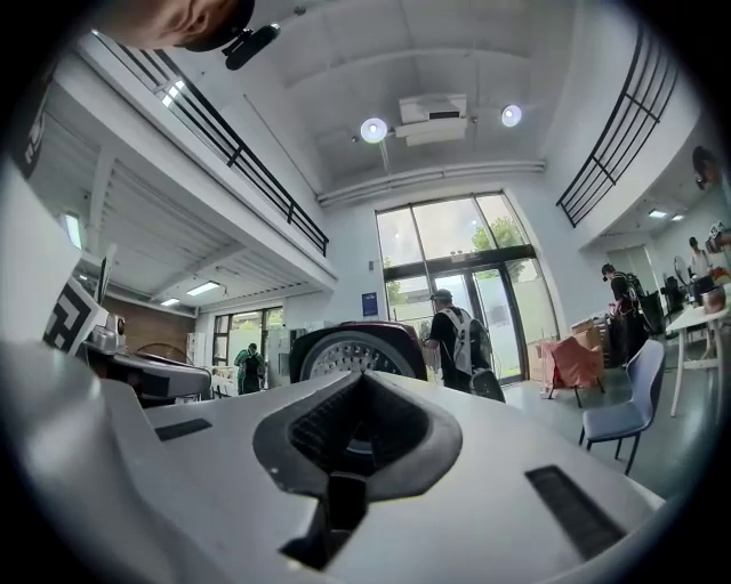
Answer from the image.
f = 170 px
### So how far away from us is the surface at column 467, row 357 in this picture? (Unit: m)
1.196 metres.

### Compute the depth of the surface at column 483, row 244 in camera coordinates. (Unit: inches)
128.2 inches.

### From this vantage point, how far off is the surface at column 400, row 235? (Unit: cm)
382.0 centimetres.

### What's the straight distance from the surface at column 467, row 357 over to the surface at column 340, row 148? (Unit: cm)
487.3 centimetres.

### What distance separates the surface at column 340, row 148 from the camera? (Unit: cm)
356.8 centimetres.

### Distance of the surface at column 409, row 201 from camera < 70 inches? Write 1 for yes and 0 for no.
0

